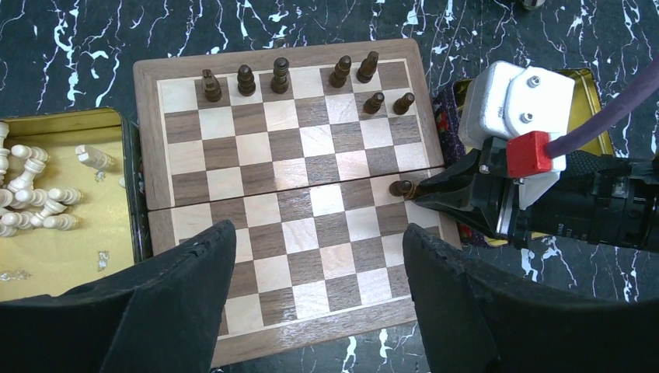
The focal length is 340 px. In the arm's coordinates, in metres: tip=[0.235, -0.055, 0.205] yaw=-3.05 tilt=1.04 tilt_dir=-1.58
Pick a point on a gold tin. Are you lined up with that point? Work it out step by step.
Gold tin: pixel (70, 260)
Spot straight below the gripper: (291, 236)
Gap right in the image ~ -0.199 m
Gap up in the image ~ -0.023 m
Image right, in the arm's axes = (cos(yaw), sin(yaw)) = (cos(-3.05), sin(-3.05)) = (-0.996, -0.091)
Image up, in the arm's axes = (-sin(yaw), cos(yaw)) = (0.091, -0.996)
Move = gap right * image right + gap up * image up = -0.199 * (-0.996, -0.091) + (-0.023) * (0.091, -0.996) = (0.196, 0.041) m
Goal = tip + move = (0.235, -0.055) + (0.196, 0.041) = (0.431, -0.014) m
Distance to move = sqrt(0.196**2 + 0.041**2) = 0.200 m
Lined up (within 0.02 m)? 0.200 >= 0.02, so no
